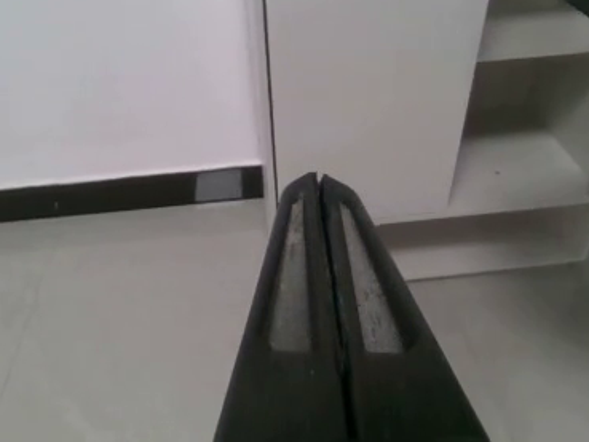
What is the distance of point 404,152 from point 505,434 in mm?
336

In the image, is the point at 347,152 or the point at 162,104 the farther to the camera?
the point at 162,104

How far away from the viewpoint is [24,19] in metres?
0.653

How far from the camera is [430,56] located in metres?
0.524

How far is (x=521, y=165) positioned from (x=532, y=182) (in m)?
0.037

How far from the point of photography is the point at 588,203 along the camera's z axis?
0.691m

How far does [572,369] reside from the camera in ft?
2.140

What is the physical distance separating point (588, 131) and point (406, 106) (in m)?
0.284

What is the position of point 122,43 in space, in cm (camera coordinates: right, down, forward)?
(-23.5, -24.0, 68.8)

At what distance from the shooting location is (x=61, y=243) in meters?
0.787

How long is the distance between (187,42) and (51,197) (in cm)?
33.0

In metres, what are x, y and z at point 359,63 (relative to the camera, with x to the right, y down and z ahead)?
(0.064, -0.157, 0.515)

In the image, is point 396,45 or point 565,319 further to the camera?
point 565,319

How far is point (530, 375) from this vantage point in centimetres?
64.4

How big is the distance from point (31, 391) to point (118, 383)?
4.19 inches

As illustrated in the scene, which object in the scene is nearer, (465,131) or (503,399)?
(503,399)

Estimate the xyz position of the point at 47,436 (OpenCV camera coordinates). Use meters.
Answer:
(-0.282, 0.245, 0.576)

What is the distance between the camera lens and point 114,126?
2.479 feet

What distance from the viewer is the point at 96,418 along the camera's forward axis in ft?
1.942

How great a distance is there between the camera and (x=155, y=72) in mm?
718

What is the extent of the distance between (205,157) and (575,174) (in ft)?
1.740
